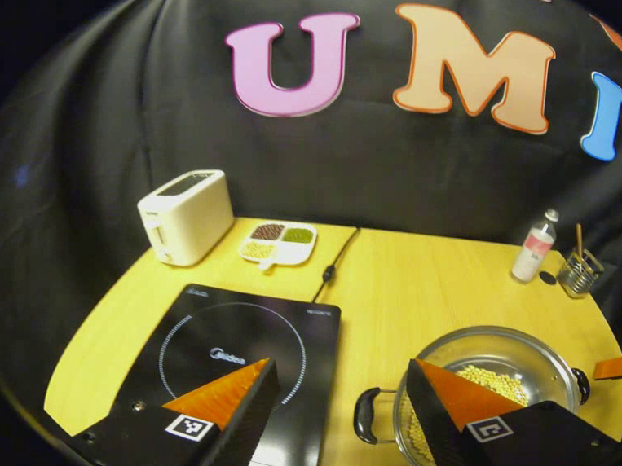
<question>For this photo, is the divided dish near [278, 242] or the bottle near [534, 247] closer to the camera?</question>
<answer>bottle</answer>
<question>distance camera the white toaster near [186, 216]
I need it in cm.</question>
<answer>43.0</answer>
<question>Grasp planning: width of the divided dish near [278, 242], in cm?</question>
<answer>15.9</answer>
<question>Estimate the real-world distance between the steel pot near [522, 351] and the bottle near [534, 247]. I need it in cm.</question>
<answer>25.6</answer>
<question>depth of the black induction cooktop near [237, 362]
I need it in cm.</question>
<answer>27.1</answer>
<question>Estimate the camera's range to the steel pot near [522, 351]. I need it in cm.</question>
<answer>26.4</answer>
